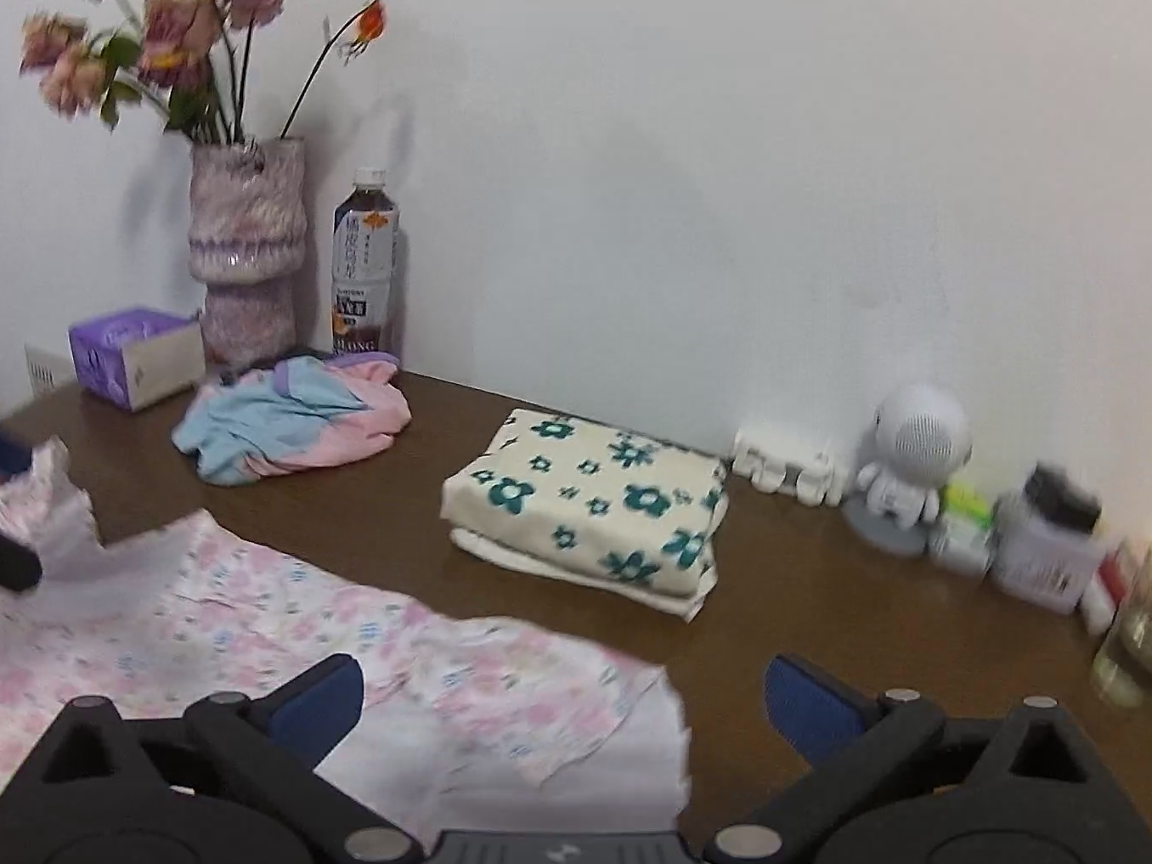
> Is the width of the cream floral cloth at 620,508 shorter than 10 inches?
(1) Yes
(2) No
(1) Yes
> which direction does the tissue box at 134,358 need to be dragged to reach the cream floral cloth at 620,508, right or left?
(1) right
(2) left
(1) right
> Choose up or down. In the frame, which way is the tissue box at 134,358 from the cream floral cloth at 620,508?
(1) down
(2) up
(2) up
